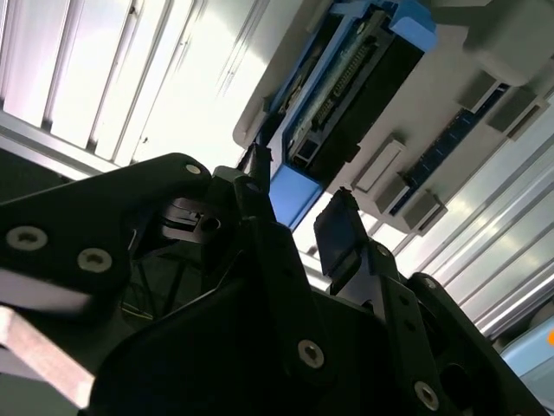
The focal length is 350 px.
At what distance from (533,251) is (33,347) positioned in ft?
1.491

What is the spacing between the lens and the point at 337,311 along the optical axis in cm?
8.6

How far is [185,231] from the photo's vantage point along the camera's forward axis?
10.4 cm

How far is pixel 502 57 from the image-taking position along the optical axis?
13.7 cm

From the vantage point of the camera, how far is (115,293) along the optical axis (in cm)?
6.3

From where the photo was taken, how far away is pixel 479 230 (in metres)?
0.360

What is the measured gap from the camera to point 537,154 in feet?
1.037

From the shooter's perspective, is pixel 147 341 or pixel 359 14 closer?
pixel 147 341

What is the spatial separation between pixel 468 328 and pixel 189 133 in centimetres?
26.5

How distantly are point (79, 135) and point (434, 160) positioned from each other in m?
0.313

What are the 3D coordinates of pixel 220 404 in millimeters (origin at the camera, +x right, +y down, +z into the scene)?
(-9, 33, 57)

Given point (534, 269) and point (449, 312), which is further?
point (534, 269)

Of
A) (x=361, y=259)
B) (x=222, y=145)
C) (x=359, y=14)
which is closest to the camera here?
(x=361, y=259)

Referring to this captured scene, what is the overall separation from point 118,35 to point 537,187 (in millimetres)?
404

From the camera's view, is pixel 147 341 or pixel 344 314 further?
pixel 344 314

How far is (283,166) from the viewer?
148 millimetres

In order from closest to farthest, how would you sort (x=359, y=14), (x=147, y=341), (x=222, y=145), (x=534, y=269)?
(x=147, y=341) → (x=359, y=14) → (x=222, y=145) → (x=534, y=269)

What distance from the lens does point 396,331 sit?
0.079 meters

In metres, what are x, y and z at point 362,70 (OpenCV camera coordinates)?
(0.033, -0.052, 0.131)

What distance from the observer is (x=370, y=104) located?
137 millimetres

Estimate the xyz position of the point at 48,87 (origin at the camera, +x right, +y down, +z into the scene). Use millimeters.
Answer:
(-191, -99, 285)

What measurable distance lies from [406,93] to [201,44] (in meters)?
0.169

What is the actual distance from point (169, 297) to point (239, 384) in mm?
1353
